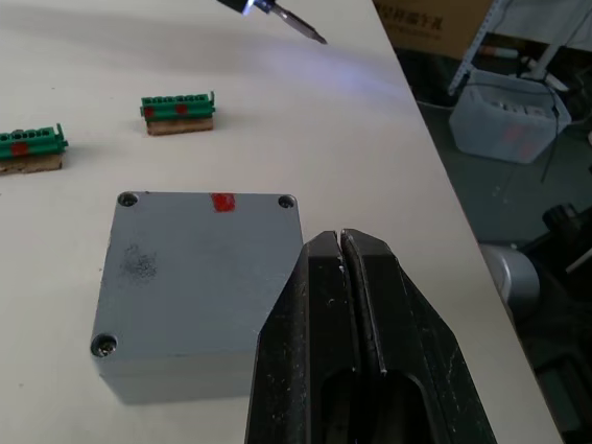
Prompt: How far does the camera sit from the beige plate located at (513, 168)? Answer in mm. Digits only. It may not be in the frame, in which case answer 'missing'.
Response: missing

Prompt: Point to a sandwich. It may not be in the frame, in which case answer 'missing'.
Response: missing

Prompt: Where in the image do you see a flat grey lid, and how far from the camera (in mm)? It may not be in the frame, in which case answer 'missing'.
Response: (200, 266), 160 millimeters

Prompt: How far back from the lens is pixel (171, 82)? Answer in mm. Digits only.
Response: 314

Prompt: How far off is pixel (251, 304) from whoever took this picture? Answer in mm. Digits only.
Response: 153

